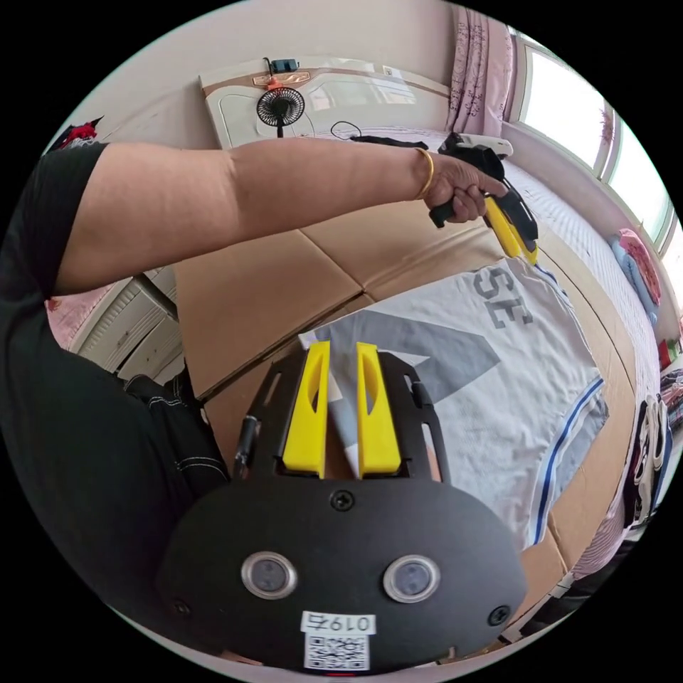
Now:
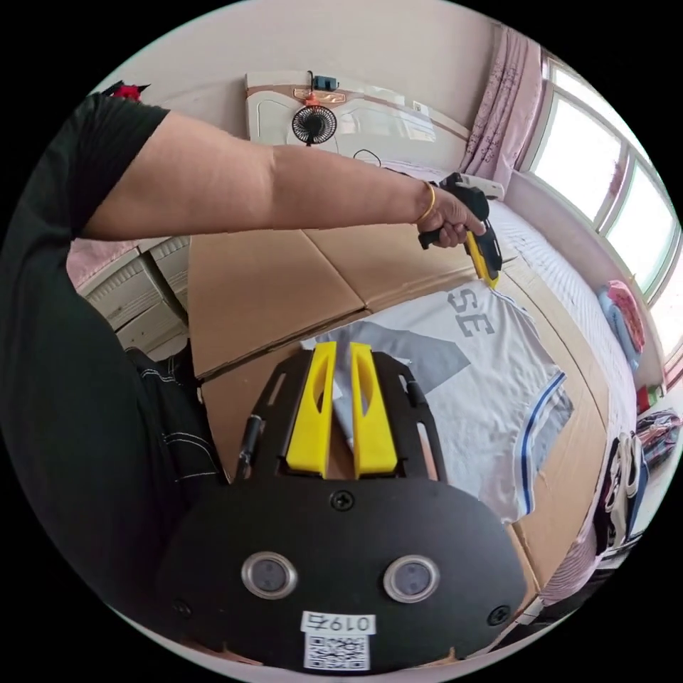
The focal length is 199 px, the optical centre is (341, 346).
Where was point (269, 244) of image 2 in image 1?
[256, 247]
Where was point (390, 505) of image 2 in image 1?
on the gripper
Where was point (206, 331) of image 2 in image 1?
[199, 351]
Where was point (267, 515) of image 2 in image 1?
on the gripper
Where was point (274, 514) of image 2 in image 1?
on the gripper
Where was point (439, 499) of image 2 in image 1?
on the gripper
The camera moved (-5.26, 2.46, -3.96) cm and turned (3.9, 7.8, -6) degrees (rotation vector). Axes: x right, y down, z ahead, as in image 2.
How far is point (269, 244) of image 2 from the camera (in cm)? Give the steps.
Match in image 1: (256, 247)
Lens distortion: too large to triangulate
Estimated depth: about 43.6 cm
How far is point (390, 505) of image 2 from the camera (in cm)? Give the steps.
Match in image 1: it moves with the camera, so can't triangulate
Estimated depth: about 4.3 cm
